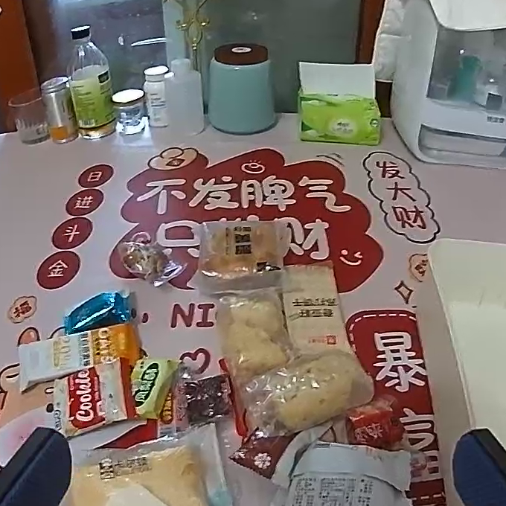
<question>Applying a synthetic depth-of-field filter focused right near the lens, which would lose less detail, the bread packet at (306, 391) or the teal canister?</question>
<answer>the bread packet</answer>
<question>Reading the photo row by row from the top, which of the teal canister or the bread packet at (306, 391) would you reach first?</question>
<answer>the teal canister</answer>
<question>Which would a tape measure from the camera show a bigger reading for, the teal canister or the bread packet at (306, 391)?</question>
<answer>the teal canister</answer>
<question>If the image is covered over from the bottom upward, is the teal canister hidden before the bread packet at (306, 391)?</question>
<answer>no</answer>
